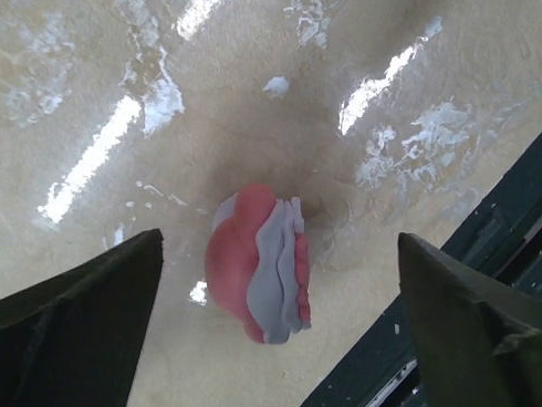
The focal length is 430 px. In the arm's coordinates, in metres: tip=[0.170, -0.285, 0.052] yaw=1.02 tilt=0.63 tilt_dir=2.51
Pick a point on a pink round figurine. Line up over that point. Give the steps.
Pink round figurine: at (257, 265)
Spot straight below the gripper: (278, 240)
Error right in the image ≈ -0.006 m
Error up in the image ≈ -0.003 m
Image right, in the arm's axes = (cos(yaw), sin(yaw)) = (cos(1.02), sin(1.02)) = (0.523, 0.852)
Image up, in the arm's axes = (-sin(yaw), cos(yaw)) = (-0.852, 0.523)
Move = error right × image right + error up × image up = -0.006 × (0.523, 0.852) + (-0.003) × (-0.852, 0.523) = (-0.001, -0.007) m
New position = tip + move = (0.170, -0.285) + (-0.001, -0.007) = (0.169, -0.292) m
Length of the move = √((-0.001)² + (-0.007)²) = 0.007 m
Already lined up (within 0.02 m)? 0.007 < 0.02, so yes
